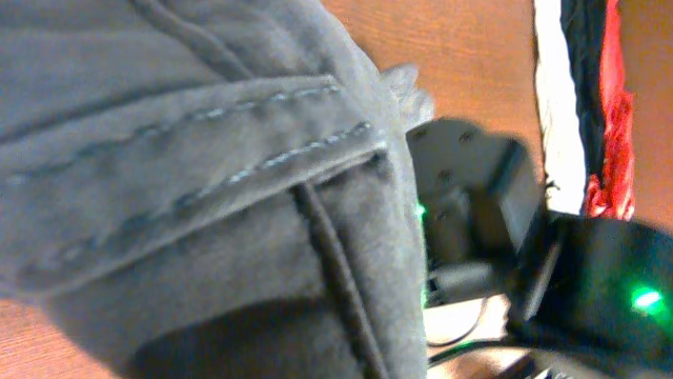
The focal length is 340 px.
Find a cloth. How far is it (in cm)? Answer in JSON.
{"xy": [554, 85], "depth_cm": 56.8}
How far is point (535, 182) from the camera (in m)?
0.17
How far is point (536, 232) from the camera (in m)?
0.18
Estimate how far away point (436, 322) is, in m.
0.44
